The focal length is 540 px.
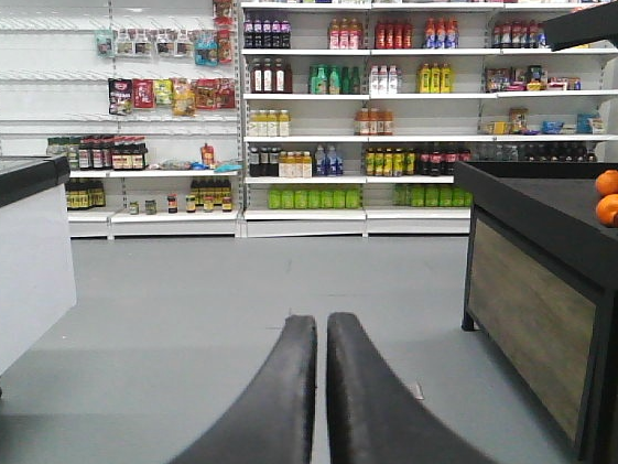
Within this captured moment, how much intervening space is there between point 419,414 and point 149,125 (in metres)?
4.238

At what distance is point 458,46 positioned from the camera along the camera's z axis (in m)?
3.921

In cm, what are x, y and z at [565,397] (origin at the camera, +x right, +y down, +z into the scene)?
(69.7, 44.9, 149.8)

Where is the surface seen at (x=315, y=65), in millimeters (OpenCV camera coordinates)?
(44, -1175, 3824)

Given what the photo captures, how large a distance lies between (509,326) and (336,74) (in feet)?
7.896

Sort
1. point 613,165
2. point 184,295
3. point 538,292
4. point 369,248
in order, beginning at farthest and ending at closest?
point 369,248, point 184,295, point 613,165, point 538,292

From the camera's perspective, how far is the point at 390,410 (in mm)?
80

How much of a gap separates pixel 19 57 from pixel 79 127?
2.059 ft

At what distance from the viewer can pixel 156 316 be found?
8.470 feet

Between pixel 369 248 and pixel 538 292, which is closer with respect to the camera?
pixel 538 292

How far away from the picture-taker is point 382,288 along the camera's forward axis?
114.72 inches

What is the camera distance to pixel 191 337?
235.8 centimetres

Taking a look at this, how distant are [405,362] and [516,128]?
8.143 ft

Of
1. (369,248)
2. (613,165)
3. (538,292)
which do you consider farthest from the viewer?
(369,248)

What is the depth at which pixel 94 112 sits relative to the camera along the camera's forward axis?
4061 mm

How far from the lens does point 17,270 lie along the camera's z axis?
4.919 ft

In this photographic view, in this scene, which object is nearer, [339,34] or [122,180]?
[339,34]

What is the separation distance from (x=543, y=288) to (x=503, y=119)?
2.742m

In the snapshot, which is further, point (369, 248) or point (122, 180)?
point (122, 180)

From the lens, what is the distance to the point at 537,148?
397.0 centimetres

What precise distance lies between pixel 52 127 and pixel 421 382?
133.45 inches

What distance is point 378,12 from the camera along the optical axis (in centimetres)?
380.7

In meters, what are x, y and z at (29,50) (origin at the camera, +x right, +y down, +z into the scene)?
(-2.013, -1.312, 3.960)
